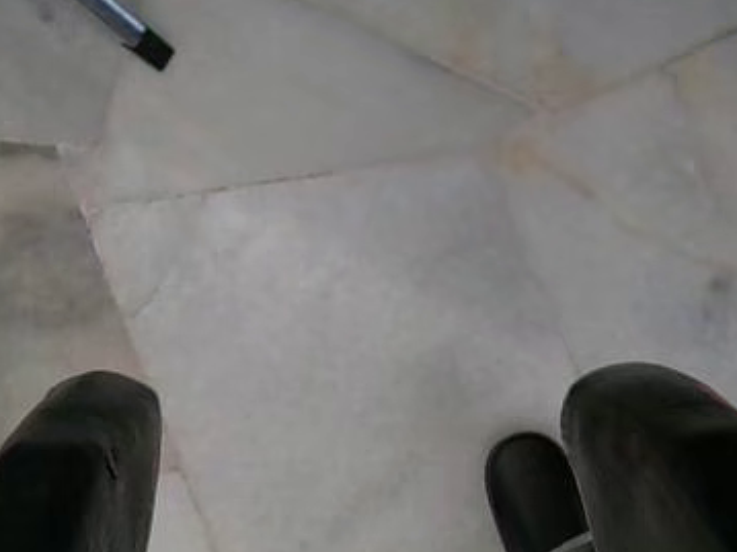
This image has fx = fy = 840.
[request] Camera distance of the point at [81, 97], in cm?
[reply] 69.3 cm
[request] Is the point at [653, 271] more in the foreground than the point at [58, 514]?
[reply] no
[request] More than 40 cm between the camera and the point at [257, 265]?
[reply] yes
